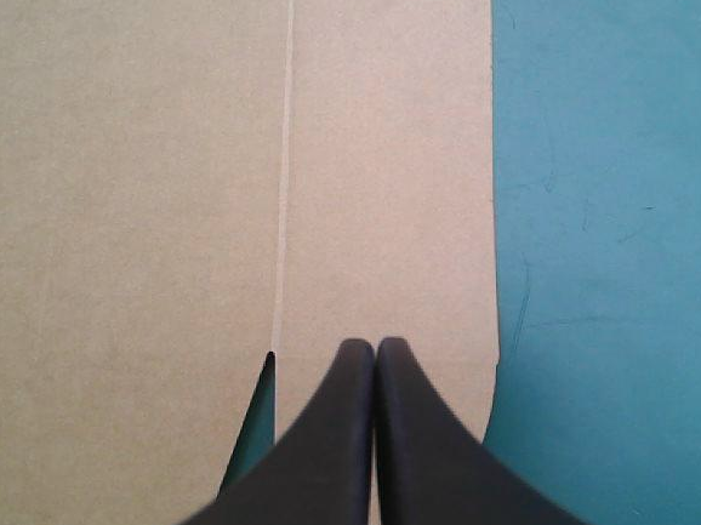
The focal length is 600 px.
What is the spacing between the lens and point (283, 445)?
8.1cm

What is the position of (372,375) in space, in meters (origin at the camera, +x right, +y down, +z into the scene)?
(0.004, 0.019, 0.103)

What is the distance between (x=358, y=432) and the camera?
0.09 metres

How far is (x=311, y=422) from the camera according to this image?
0.286ft

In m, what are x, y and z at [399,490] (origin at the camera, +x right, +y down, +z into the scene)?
(0.006, 0.027, 0.073)

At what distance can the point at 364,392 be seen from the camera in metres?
0.10

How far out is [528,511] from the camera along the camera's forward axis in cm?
6.7

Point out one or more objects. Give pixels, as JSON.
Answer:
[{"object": "lid", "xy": [379, 144]}]

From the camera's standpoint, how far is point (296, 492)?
7.0cm

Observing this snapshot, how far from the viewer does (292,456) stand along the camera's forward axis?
7.8 centimetres

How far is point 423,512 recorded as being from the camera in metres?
0.07
